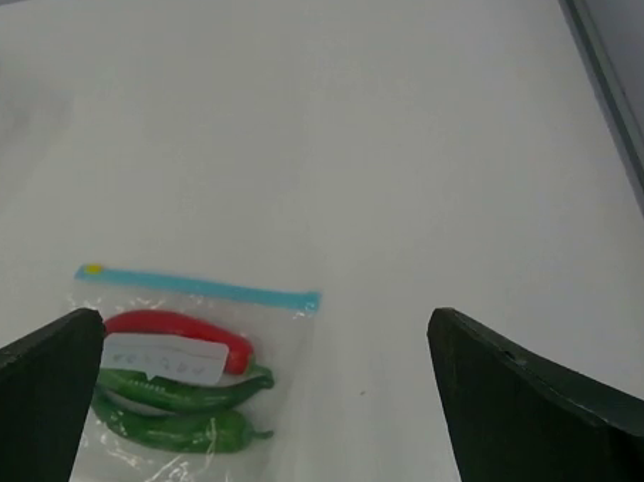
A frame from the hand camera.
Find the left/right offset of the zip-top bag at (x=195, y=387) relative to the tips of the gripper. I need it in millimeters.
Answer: 59 millimeters to the left.
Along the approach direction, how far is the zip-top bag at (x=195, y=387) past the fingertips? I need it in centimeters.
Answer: 11.1 centimeters.
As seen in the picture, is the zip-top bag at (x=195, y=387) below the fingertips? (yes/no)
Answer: Yes.
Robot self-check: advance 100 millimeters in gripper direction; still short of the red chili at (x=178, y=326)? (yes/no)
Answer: Yes.
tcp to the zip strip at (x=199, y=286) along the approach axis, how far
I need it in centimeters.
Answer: 21.1 centimeters.
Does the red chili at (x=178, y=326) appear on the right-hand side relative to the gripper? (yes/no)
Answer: No.
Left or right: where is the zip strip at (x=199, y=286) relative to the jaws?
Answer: Left.
